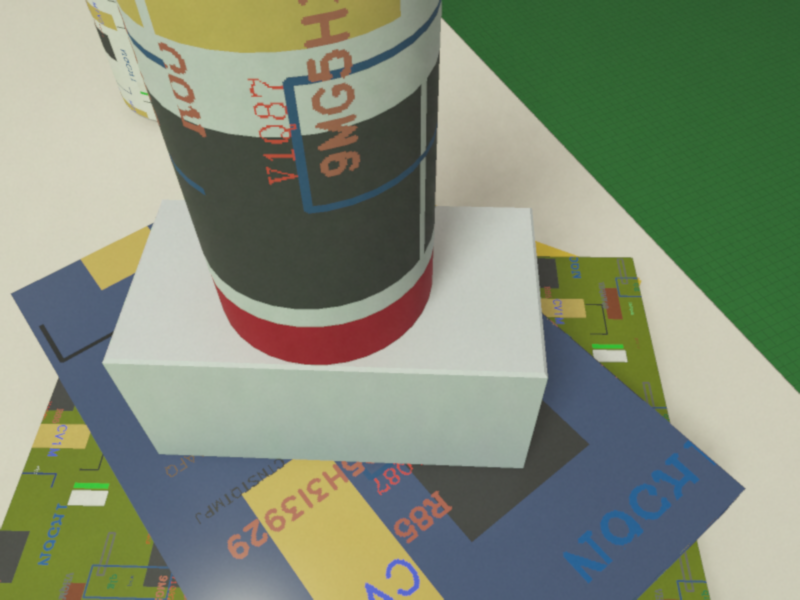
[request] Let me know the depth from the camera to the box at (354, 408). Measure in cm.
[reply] 17.5cm
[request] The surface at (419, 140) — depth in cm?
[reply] 12.8cm
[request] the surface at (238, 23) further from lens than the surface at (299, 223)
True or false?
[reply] false
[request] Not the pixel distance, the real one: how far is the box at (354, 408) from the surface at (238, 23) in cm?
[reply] 10.2cm
